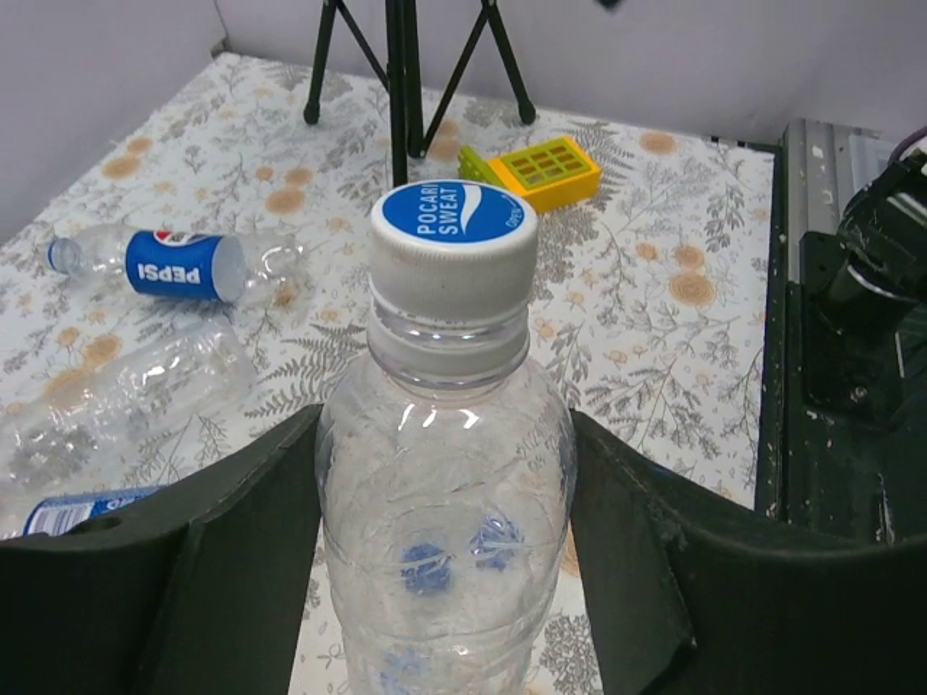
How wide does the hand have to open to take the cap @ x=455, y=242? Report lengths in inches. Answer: I'd say 1.1 inches.
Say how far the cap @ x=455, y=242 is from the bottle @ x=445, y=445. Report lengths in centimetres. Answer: Somewhere around 4.0 centimetres.
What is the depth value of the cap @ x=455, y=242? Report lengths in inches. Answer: Around 3.6 inches.
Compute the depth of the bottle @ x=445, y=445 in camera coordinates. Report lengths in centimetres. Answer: Its depth is about 11.0 centimetres.
